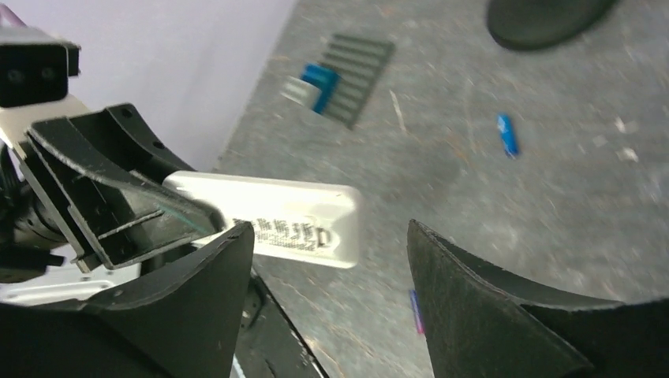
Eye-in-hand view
I need the depth offset of the blue brick near 320,82 relative to point 102,125, please. (Unit: cm) Answer in JSON.

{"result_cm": 26.5}

depth from camera for the grey studded plate near 359,55
(Unit: cm) Answer in JSON.

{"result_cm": 48.6}

Which is nearer to the camera, would you say: point 445,114 or point 361,48? Answer in JSON.

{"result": "point 445,114"}

Measure the grey studded plate near 359,55 to the blue brick near 320,82, straight line. (Unit: cm) Answer in JSON.

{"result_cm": 6.7}

Who's farther from the camera here, point 510,292 or point 632,138? Answer in JSON.

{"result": "point 632,138"}

When you look at this picture and think about how far things are from the camera, which would you say is nearer, point 203,253 or point 418,345? Answer in JSON.

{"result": "point 203,253"}

